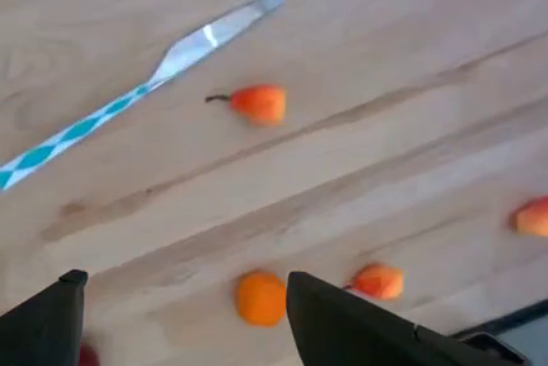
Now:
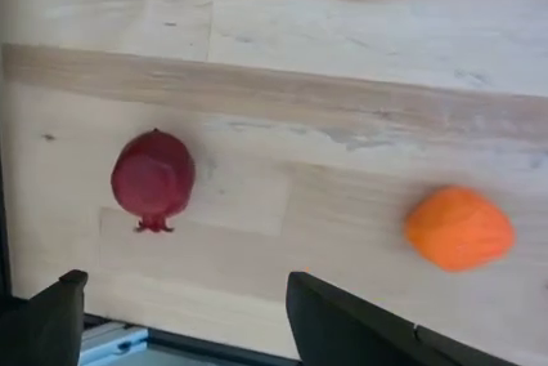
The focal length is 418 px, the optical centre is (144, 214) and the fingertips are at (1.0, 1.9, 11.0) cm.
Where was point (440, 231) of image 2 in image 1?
[256, 302]
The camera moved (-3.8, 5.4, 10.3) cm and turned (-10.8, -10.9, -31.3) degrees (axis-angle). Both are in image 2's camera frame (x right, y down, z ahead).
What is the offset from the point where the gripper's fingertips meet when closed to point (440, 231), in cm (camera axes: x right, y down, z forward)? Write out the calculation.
Same point in image 1: (256, 302)
Lens distortion: small
Without the rotation = (256, 302) rotated by (10.8, 10.9, 31.3) degrees = (293, 296)
Disparity in x = 293 − 440 = -147 px
Pixels from centre = 293 − 144 = 149 px
Depth = (focal length × move right − pixels from centre × move ahead) / disparity = (418 × (-3.8) − 149 × 10.3) / (-147) = (-1588.4 − 1534.7) / (-147) = -3123.1 / (-147) = 21.2 cm
Right of the camera ≈ 15.2 cm
Down from the camera ≈ 0.9 cm
Offset = (right, down, depth) − fingertips = (15.2, 0.9, 21.2) − (1.0, 1.9, 11.0) = (14.2, -1.0, 10.2) cm
Between the fingers? no
